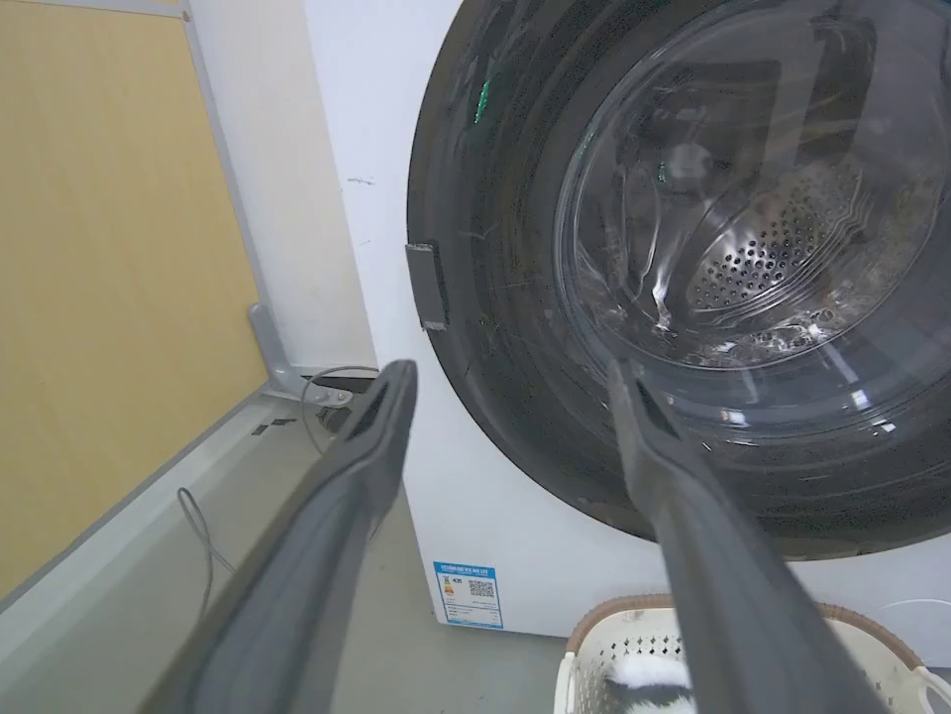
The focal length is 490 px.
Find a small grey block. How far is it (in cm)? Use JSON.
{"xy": [425, 288], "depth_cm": 33.4}
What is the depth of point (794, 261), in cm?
37.4
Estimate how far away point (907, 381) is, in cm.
35.9
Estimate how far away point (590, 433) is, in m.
0.387
